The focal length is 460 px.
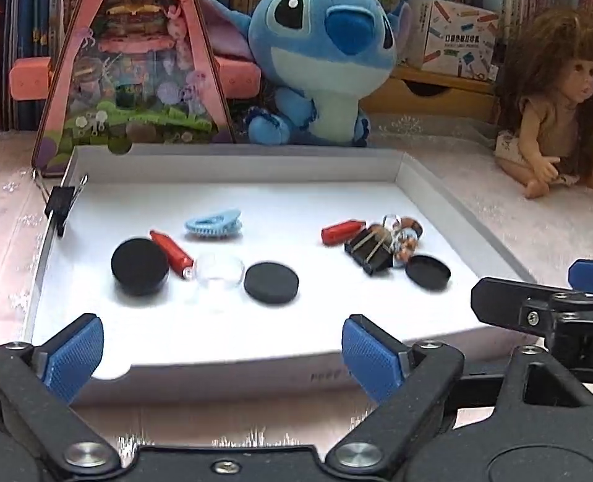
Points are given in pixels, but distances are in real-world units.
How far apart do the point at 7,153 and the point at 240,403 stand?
1.059 feet

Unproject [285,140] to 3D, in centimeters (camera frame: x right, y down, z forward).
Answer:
(-0.9, -8.6, 38.8)

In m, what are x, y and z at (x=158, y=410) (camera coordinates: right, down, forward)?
(-0.060, 0.078, 0.194)

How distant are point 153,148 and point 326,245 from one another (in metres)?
0.158

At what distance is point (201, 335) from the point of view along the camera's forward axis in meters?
0.239

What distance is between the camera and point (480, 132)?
22.83 inches

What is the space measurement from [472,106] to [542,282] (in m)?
0.312

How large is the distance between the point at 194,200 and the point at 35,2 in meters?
0.263

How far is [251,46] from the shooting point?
39.1cm

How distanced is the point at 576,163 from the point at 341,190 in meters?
0.374

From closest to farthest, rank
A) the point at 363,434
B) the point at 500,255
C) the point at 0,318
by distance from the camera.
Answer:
1. the point at 363,434
2. the point at 0,318
3. the point at 500,255

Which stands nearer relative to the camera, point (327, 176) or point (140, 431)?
point (140, 431)

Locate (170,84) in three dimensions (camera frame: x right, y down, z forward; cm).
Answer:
(-10.3, -13.0, 35.8)

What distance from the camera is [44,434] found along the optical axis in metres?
0.060

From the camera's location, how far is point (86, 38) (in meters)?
0.302

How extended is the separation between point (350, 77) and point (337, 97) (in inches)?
0.86

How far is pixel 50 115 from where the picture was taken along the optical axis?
32.6 cm

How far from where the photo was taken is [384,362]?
0.111 meters

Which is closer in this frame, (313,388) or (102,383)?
(102,383)

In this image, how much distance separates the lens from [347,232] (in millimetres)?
336

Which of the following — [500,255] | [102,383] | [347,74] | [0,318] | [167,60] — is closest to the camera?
[102,383]

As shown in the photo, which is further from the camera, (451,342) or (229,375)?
(451,342)

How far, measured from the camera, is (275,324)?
0.258 metres
